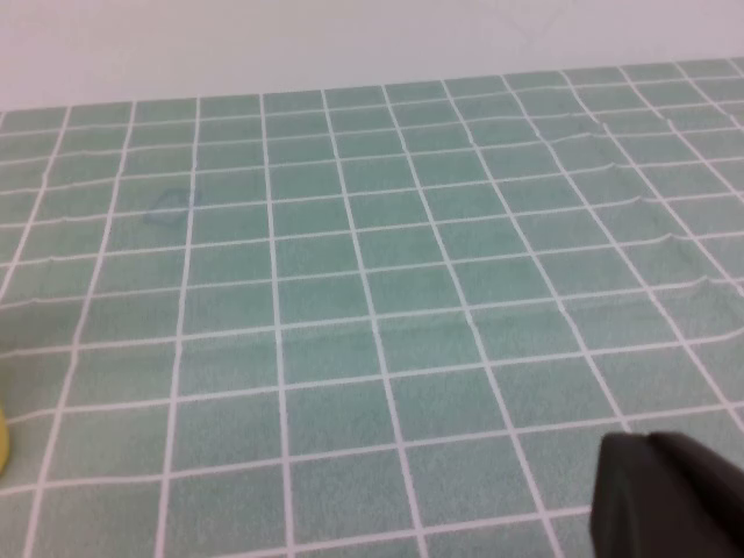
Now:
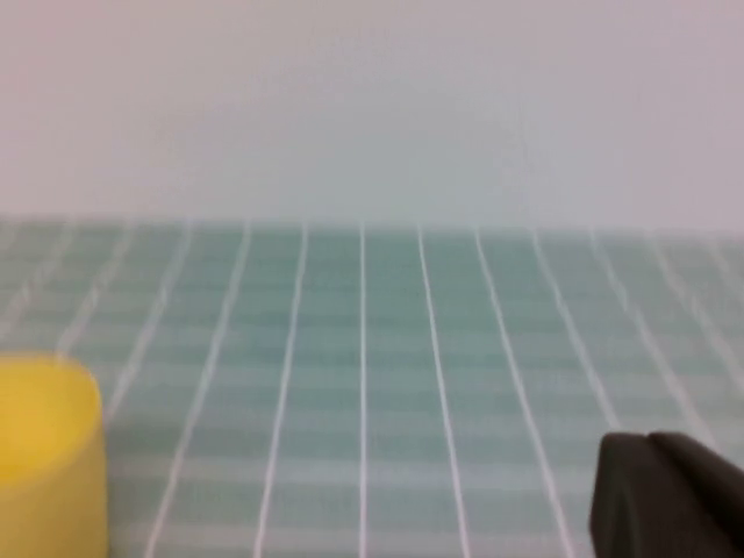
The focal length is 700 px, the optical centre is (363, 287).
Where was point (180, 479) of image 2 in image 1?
[80, 363]
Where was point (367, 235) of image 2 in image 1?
[267, 98]
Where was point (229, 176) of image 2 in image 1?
[106, 40]
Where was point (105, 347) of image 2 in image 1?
out of view
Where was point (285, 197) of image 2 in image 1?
[172, 60]
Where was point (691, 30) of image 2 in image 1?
out of view
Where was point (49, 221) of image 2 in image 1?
out of view
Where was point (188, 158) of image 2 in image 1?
[56, 23]
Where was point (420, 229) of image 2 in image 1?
[324, 88]
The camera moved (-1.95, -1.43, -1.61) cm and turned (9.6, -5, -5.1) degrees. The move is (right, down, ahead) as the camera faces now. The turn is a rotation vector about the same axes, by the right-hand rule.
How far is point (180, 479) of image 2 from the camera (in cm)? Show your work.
Same point in image 1: (80, 363)
Lens distortion: small
Corrected for the turn = (80, 363) rotated by (-9.6, 5, 5.1) degrees = (131, 457)
Shift in x = 131 - 180 = -49 px
Pixels from centre = 131 - 363 = -232 px
Depth = (focal length * move right - pixels from centre * move ahead) / shift = (700 * (-1.95) - (-232) * (-1.61)) / (-49) = (-1365 - 373.52) / (-49) = -1738.52 / (-49) = 35.5 cm
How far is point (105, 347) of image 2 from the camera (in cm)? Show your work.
Same point in image 1: out of view, so can't triangulate
Estimated depth ~ 45.3 cm
